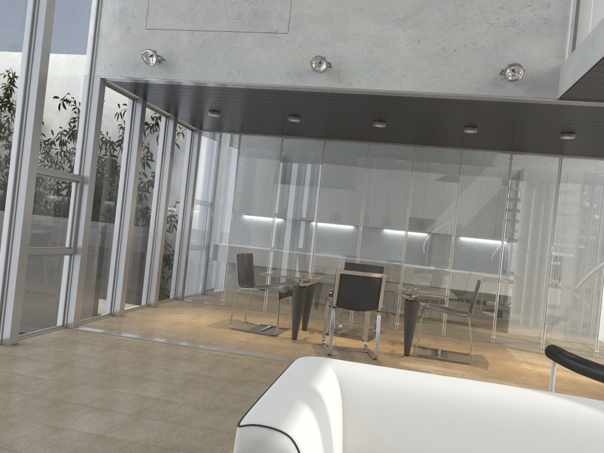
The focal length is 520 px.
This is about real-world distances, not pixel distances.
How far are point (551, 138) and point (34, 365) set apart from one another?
19.5 feet

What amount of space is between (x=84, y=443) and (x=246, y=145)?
578 cm

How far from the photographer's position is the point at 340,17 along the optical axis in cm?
509

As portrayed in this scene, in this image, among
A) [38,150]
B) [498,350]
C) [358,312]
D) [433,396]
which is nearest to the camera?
[433,396]

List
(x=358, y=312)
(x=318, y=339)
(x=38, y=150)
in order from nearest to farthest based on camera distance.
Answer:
(x=38, y=150) → (x=318, y=339) → (x=358, y=312)

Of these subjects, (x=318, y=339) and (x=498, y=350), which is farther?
(x=498, y=350)

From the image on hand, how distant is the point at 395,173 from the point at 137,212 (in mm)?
3659

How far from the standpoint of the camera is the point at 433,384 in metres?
2.19

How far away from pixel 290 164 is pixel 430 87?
3396 millimetres

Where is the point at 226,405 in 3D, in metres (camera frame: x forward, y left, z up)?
(3.69, 0.54, -1.26)

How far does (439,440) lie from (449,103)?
3.84 meters

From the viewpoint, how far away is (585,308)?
23.3 ft

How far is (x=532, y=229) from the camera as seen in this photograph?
729 cm

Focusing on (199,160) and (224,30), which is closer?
(224,30)

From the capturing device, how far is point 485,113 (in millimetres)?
5430

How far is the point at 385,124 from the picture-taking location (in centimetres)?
639

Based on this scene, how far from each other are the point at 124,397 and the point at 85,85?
3432mm

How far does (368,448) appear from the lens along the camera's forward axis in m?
2.14

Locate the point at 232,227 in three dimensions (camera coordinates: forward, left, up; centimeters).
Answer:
(808, 108, -2)

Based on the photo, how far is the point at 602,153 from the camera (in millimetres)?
6813

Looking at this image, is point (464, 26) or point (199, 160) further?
point (199, 160)

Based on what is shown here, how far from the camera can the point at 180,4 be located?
213 inches

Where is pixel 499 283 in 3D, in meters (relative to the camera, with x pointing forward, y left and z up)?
(7.32, -2.76, -0.80)
